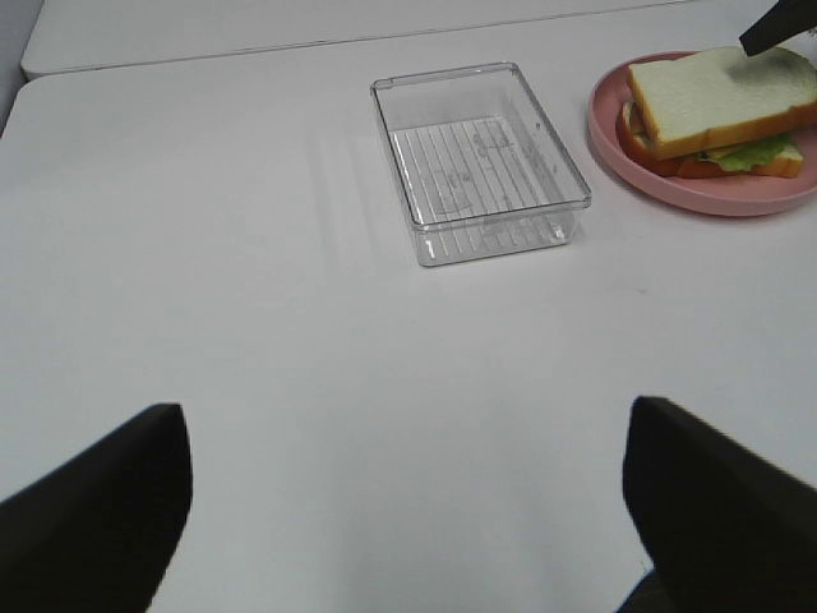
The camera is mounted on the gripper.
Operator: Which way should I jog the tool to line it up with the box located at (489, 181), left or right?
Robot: Right.
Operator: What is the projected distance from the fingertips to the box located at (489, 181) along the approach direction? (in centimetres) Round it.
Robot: 43 centimetres.
